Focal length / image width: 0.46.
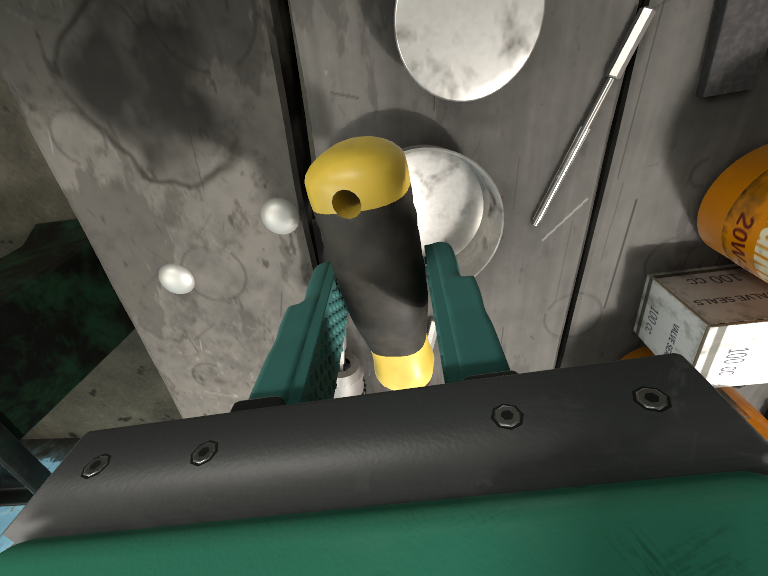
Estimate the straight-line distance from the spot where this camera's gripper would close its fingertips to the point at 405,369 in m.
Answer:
0.040

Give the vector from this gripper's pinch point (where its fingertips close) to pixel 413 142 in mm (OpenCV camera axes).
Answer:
(16, -78, 62)

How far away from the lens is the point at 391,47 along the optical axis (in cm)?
19.1

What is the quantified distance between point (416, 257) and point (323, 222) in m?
0.033

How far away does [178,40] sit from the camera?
190mm

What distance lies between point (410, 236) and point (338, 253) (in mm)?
24

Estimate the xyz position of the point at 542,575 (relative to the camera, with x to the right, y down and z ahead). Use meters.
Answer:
(0.017, 0.030, 0.039)

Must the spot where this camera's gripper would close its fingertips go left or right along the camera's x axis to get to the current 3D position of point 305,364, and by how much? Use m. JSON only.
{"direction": "left", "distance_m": 0.021}

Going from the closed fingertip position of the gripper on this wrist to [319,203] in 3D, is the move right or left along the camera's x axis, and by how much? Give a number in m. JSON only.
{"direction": "left", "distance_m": 0.020}

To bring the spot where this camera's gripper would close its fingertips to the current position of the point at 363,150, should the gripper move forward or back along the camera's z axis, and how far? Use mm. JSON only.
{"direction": "back", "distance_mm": 46}

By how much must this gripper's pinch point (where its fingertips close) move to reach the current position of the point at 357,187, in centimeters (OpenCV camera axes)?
(-0.8, -2.3, -4.7)

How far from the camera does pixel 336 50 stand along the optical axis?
192 millimetres

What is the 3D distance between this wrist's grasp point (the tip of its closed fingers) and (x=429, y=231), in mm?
99

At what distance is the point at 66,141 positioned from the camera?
0.714 feet

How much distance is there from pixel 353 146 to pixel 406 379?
0.307 feet

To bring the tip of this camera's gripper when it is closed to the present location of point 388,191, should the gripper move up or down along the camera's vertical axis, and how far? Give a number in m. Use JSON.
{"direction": "up", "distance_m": 0.022}

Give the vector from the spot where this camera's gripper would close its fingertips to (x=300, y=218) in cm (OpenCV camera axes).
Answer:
(-5.5, -3.9, 8.8)

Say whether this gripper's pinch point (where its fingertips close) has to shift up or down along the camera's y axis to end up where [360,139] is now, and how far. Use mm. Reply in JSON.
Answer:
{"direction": "up", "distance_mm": 40}

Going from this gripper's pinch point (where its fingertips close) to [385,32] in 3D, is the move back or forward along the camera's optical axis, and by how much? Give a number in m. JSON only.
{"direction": "forward", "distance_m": 0.035}

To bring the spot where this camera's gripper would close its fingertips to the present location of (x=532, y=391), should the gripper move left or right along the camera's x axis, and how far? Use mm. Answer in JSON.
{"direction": "right", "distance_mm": 23}
